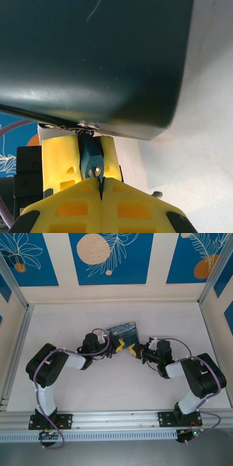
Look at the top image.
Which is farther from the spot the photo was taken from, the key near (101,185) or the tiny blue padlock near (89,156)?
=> the tiny blue padlock
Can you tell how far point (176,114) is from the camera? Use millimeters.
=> 233 millimeters
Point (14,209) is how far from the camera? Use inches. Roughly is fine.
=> 6 inches
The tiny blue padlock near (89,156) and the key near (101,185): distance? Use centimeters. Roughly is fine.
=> 3 centimeters
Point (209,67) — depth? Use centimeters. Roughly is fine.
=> 17 centimeters
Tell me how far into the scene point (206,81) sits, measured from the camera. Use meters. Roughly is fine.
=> 0.17 meters
